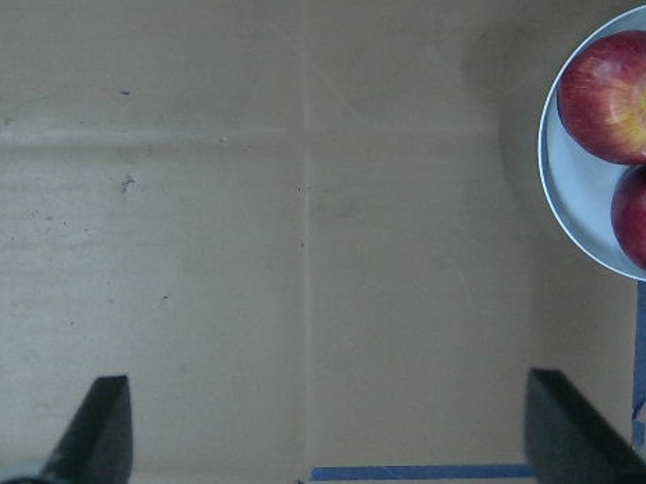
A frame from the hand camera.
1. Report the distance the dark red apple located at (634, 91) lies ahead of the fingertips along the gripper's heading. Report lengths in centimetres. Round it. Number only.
21
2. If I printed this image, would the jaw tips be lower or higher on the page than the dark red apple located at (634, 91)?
lower
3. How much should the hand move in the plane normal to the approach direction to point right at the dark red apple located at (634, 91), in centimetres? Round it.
19 to the right; 7 up
